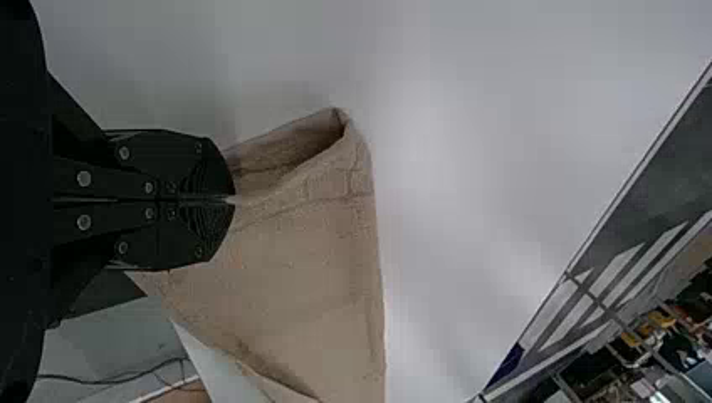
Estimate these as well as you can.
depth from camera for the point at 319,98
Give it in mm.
215
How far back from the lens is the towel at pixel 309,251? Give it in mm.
290
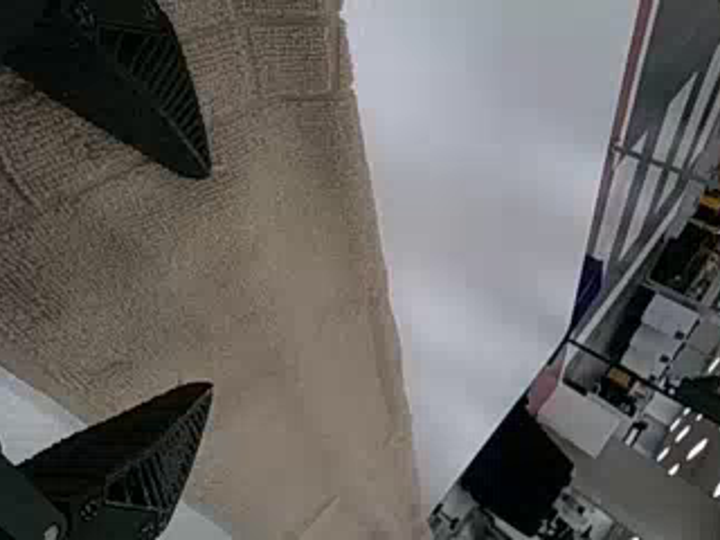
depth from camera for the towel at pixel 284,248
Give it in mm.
243
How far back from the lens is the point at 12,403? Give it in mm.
178
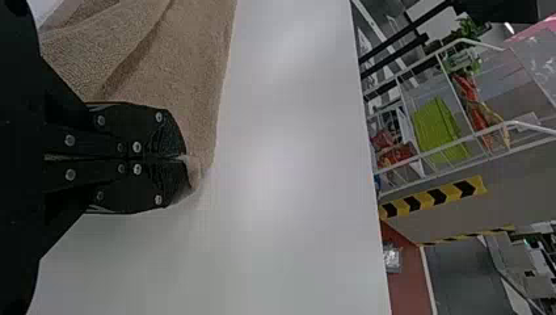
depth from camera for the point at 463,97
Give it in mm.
1565
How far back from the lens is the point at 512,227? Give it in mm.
2318
